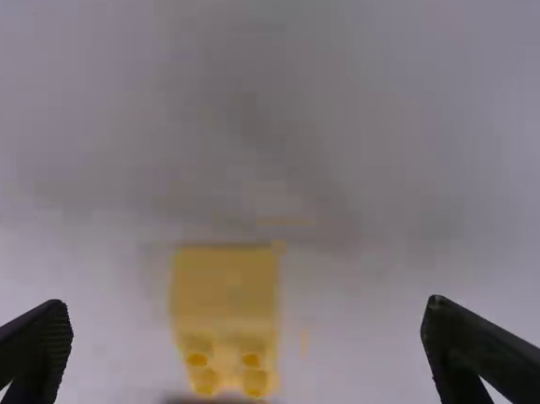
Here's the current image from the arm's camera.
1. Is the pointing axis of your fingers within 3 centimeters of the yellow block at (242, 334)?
yes
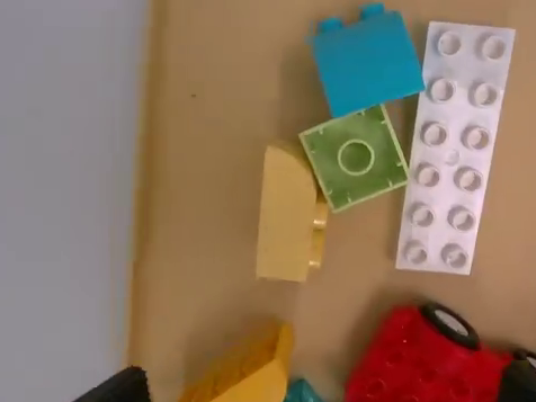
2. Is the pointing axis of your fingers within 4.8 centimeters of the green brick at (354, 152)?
yes
